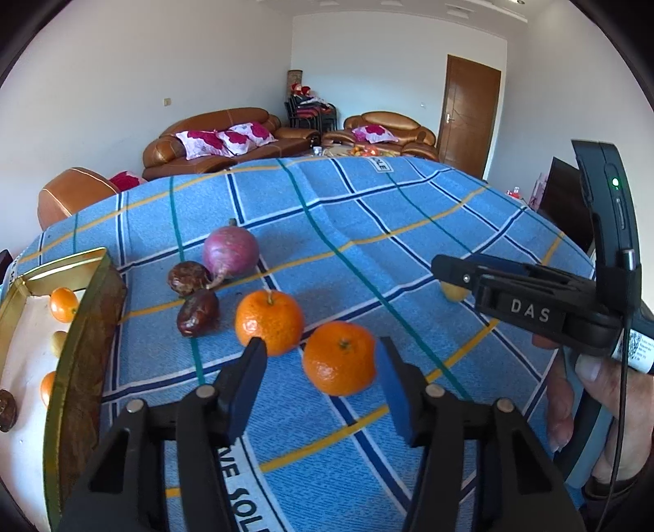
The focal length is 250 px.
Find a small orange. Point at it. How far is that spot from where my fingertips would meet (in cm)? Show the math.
Where the fingertips would meet: pixel (319, 345), depth ≈ 13.1 cm
Small orange: pixel (339, 351), depth ≈ 13.2 cm
Ahead = object depth - fingertip depth = 13.2 - 13.1 = 0.1 cm
Right of the fingertips ≈ 1.1 cm
Down from the fingertips ≈ 0.4 cm
Total distance = √(ahead² + right² + down²) = √(0.1² + 1.1² + 0.4²) = 1.2 cm
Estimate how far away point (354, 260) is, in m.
0.25
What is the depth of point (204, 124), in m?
2.09
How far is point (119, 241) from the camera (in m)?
0.23
